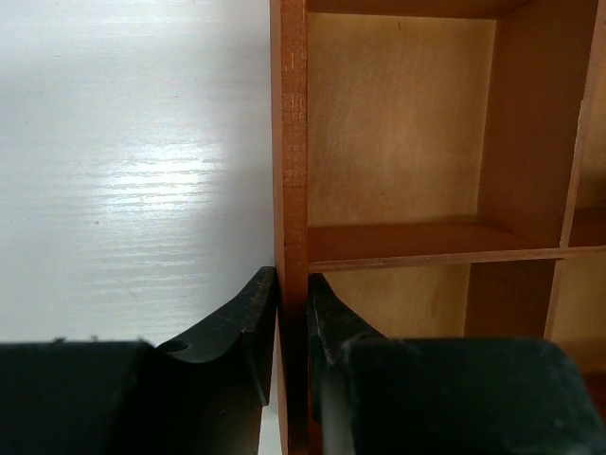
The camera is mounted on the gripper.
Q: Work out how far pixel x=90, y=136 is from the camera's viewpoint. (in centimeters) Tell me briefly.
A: Looks like 13.2 centimeters.
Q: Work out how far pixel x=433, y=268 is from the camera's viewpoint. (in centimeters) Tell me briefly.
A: Looks like 15.5 centimeters.
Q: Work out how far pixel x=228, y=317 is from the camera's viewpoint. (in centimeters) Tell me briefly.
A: Looks like 9.2 centimeters.
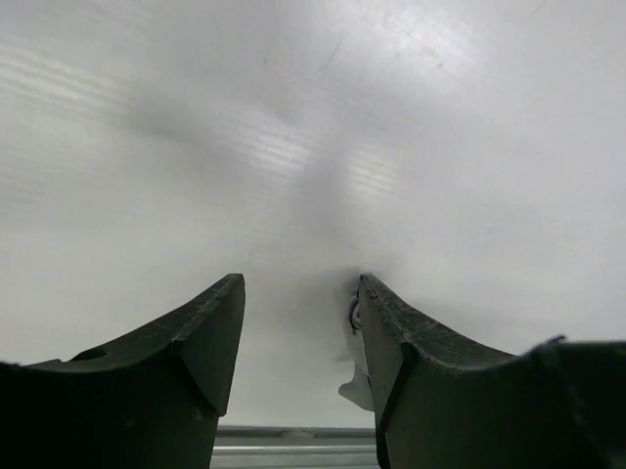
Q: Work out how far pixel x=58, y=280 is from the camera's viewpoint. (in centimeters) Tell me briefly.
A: Looks like 21.3 centimeters.
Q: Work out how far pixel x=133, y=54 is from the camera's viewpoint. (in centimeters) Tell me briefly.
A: Looks like 15.6 centimeters.
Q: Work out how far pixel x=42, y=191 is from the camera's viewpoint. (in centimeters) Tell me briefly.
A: Looks like 18.2 centimeters.
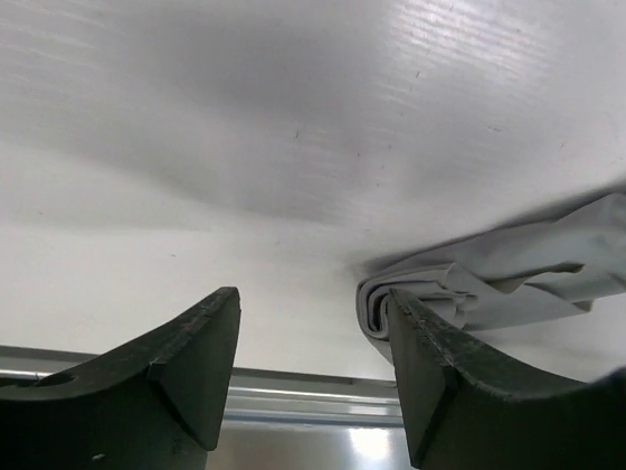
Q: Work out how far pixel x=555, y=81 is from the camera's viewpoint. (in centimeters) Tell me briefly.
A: Looks like 12.5 centimeters.
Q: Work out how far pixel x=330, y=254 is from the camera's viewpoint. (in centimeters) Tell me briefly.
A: Looks like 18.9 centimeters.
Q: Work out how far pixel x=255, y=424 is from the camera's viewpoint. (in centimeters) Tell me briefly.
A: Looks like 38.1 centimeters.
